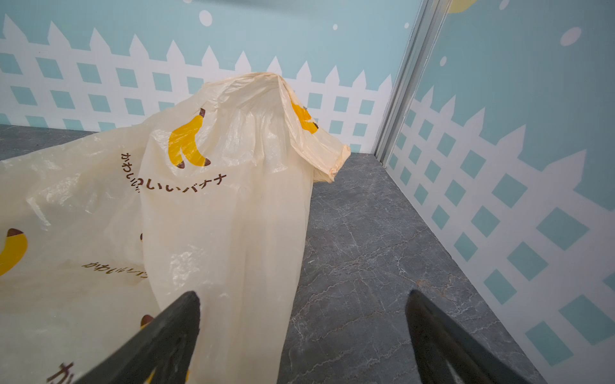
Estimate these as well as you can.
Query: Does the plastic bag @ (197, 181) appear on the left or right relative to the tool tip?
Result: left
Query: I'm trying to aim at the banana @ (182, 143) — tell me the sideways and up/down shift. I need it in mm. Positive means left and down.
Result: [101, -33]
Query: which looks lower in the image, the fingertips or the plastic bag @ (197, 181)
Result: The fingertips.
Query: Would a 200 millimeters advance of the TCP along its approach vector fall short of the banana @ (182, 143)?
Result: No.
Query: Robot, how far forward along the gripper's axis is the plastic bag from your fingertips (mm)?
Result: 96
